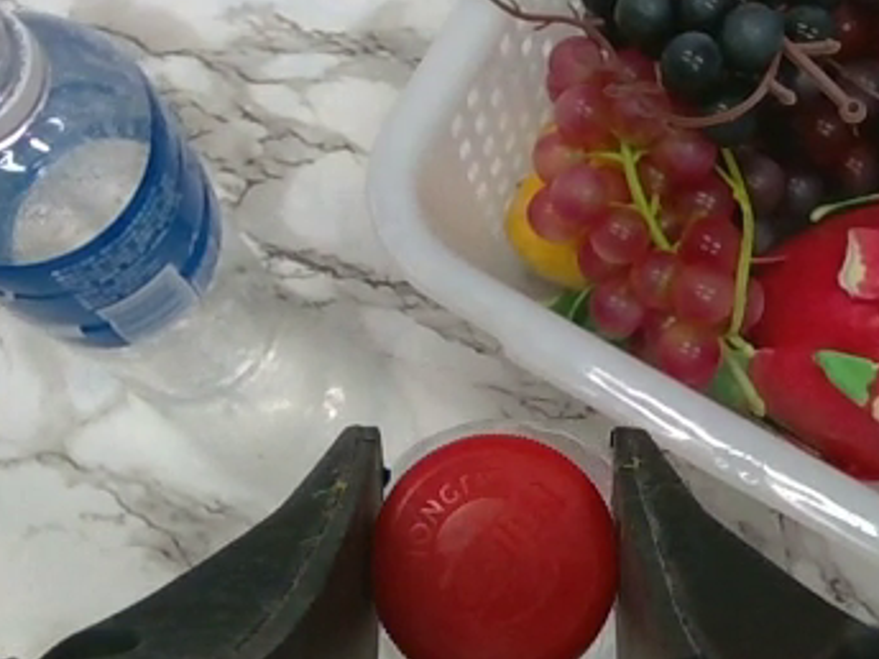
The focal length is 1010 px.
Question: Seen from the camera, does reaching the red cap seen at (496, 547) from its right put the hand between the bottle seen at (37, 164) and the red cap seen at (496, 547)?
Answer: no

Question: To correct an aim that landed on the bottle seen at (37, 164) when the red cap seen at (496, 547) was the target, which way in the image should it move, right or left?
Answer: right

